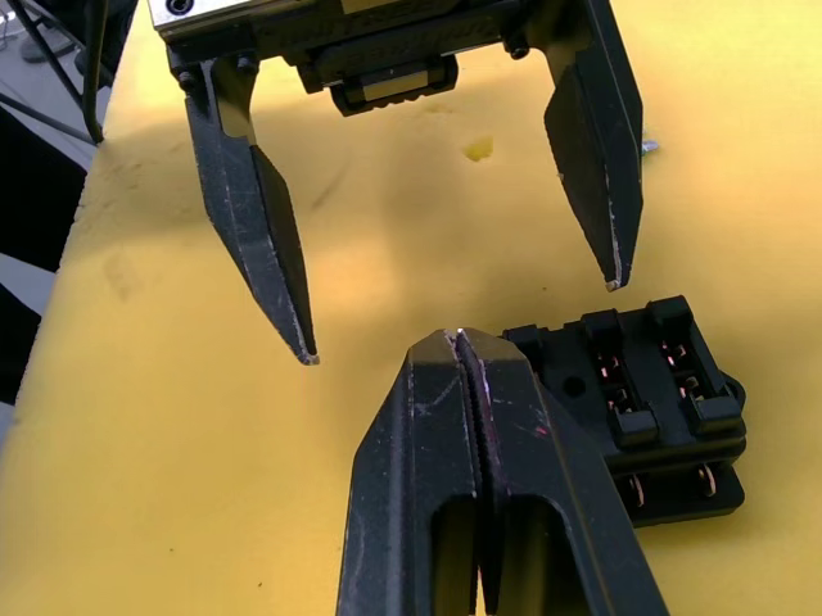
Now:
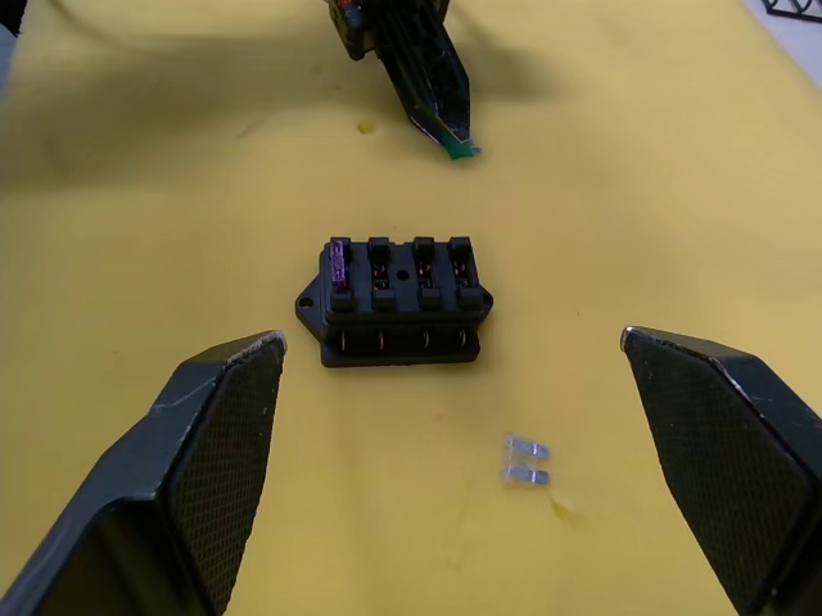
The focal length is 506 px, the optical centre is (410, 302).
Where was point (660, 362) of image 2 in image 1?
on the gripper
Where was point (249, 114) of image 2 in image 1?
[330, 172]
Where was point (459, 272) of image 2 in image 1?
[675, 361]
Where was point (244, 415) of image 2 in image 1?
on the gripper
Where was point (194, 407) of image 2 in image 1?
on the gripper
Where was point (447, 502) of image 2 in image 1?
out of view
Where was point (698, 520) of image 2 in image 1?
on the gripper
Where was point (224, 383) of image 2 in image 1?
on the gripper
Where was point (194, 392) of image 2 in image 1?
on the gripper
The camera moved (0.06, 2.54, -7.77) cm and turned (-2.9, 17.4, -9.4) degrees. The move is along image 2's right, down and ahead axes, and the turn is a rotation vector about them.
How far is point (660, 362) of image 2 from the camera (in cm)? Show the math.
Same point in image 1: it moves with the camera, so can't triangulate
Depth ≈ 9.1 cm
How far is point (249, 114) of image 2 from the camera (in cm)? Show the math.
Same point in image 1: (330, 172)
Lens distortion: small
With the camera's turn undone = (330, 172) rotated by (2.9, -17.4, 9.4) degrees = (185, 104)
Shift in x = 185 - 249 = -64 px
Pixels from centre = 185 - 410 = -225 px
Depth = (focal length · move right - pixels from centre · move ahead) / shift = (506 · 0.06 - (-225) · (-7.77)) / (-64) = (30.36 - 1748.25) / (-64) = -1717.89 / (-64) = 26.8 cm
